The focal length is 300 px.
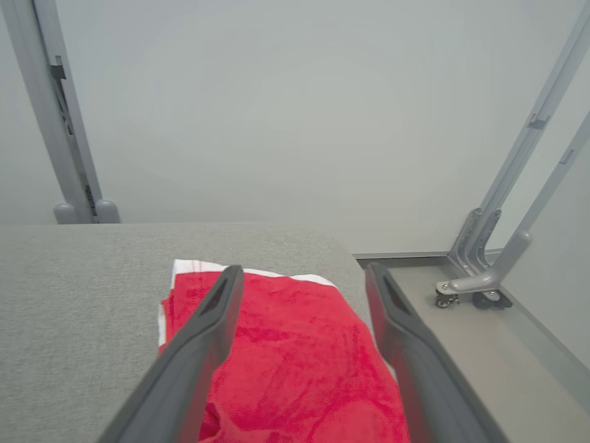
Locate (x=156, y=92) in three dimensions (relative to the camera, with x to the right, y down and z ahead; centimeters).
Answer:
(-23.4, -21.6, 52.8)

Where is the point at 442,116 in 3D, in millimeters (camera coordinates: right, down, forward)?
(310, -220, 645)

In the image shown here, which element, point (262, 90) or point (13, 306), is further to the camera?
point (262, 90)

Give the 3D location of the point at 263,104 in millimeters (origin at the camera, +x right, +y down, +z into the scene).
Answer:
(-58, -213, 575)

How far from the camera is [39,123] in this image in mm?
500

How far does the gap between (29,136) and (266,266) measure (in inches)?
18.51

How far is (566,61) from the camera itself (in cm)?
61.1

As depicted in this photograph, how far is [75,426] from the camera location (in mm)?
181

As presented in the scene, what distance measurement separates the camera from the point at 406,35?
0.562m

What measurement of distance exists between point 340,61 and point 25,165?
58.0 cm

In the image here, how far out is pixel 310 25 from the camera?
0.525 m

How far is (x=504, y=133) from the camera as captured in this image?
68.6 centimetres

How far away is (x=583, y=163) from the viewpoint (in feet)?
1.888

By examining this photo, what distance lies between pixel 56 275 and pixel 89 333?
0.313 ft

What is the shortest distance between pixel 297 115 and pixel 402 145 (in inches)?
9.56

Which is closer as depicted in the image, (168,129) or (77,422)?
(77,422)

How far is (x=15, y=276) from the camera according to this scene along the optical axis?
28.9cm

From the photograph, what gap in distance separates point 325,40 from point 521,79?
42.6 centimetres

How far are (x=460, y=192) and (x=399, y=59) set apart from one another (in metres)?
0.364

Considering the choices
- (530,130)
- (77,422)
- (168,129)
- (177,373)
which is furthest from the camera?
(530,130)

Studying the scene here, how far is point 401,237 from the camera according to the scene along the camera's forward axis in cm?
81.6

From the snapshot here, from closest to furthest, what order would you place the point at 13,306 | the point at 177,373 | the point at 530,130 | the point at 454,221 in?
the point at 177,373, the point at 13,306, the point at 530,130, the point at 454,221

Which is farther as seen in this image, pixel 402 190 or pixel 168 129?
pixel 402 190
